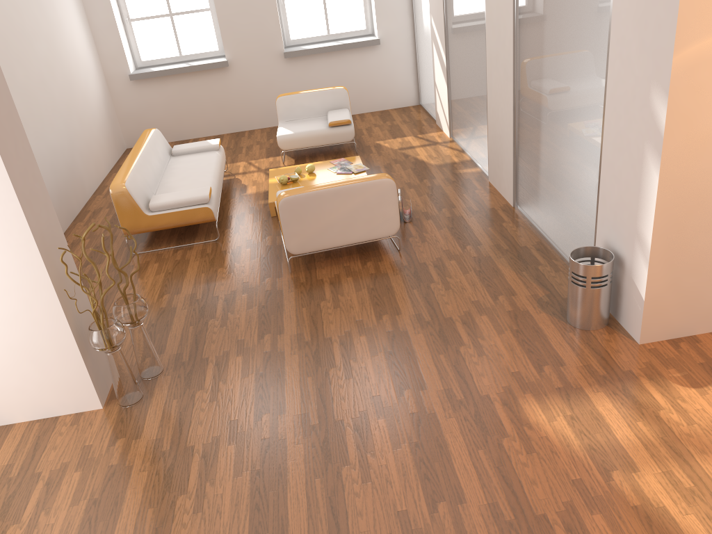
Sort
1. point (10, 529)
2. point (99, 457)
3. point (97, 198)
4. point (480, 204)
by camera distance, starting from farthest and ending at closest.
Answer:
point (97, 198), point (480, 204), point (99, 457), point (10, 529)

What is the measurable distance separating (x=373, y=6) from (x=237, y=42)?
1.93 metres

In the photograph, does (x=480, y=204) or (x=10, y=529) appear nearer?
(x=10, y=529)

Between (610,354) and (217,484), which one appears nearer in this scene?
(217,484)

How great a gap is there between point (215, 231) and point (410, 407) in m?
3.13

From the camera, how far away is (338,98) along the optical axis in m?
7.62

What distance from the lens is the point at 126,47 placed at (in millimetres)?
8361

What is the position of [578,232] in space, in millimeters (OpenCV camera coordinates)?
(1520, -235, 4205)

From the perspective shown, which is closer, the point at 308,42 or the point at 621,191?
the point at 621,191

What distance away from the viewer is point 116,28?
26.6ft

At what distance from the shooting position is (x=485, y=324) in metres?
3.93

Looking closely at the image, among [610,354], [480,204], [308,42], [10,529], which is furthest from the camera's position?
[308,42]

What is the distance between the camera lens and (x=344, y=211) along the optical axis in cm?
467

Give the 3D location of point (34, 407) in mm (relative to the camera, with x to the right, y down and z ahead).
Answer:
(-1868, 814, 3582)

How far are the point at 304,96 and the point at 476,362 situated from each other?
4.99m

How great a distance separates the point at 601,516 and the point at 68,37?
7.41 meters

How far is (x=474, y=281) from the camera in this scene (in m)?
4.41

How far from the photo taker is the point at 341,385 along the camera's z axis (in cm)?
356

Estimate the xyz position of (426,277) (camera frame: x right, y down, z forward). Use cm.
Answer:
(52, 8, 454)

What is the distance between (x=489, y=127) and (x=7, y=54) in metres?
4.47

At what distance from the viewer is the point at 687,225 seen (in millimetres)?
3240

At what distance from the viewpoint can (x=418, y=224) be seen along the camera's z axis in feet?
17.7

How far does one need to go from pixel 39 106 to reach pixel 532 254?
4.94 m
